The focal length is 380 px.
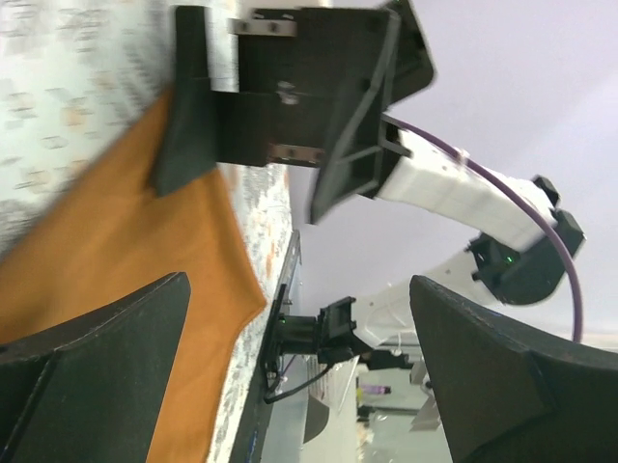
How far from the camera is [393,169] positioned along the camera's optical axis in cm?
34.6

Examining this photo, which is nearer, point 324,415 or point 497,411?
point 497,411

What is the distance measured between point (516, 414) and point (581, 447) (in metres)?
0.014

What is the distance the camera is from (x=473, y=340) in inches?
3.72

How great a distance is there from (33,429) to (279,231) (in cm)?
59.7

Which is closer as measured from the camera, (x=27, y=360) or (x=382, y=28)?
(x=27, y=360)

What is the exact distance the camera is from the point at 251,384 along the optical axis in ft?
1.535

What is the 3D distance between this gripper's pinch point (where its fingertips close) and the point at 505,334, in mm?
80

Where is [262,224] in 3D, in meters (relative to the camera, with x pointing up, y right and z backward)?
(0.015, -0.054, -0.524)

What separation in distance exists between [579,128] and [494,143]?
14.3cm

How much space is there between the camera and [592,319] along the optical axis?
0.846 meters

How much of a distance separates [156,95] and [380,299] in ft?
1.351

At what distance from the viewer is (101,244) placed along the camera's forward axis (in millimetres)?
182

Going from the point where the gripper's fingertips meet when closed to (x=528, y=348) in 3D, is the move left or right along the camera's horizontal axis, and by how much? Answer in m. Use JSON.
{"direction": "right", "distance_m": 0.047}

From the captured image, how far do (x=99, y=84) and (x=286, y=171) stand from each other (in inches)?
21.38

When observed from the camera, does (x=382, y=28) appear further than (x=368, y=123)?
No

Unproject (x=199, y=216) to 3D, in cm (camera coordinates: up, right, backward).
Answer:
(1.4, -7.9, -29.4)

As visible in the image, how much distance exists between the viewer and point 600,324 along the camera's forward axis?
0.849 metres

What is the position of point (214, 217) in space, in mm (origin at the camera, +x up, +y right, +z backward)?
(14, -71, -312)

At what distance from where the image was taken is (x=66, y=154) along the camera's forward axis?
0.531 ft

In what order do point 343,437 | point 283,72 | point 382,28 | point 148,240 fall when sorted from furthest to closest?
point 343,437 > point 283,72 > point 148,240 > point 382,28

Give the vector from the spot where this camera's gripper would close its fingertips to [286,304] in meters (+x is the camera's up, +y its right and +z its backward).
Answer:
(-0.107, -0.026, -0.533)

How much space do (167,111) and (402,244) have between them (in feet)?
2.250

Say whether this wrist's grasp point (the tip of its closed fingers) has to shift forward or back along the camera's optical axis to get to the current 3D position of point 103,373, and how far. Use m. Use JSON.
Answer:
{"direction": "back", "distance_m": 0.063}

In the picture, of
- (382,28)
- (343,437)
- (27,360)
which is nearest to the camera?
(27,360)

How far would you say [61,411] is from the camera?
2.82 inches

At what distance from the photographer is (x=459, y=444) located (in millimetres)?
103
